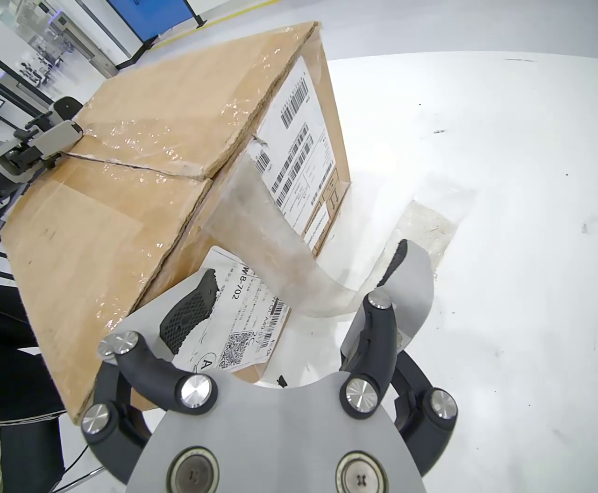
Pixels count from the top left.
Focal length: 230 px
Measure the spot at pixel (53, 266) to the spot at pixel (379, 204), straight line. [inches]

10.9 in.

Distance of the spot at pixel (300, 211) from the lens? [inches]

7.3 in.

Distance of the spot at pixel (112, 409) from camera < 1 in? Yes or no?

No.

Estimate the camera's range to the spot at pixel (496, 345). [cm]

15.5 cm.

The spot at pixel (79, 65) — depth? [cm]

333.1 cm.

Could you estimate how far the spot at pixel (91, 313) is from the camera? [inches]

4.4 in.

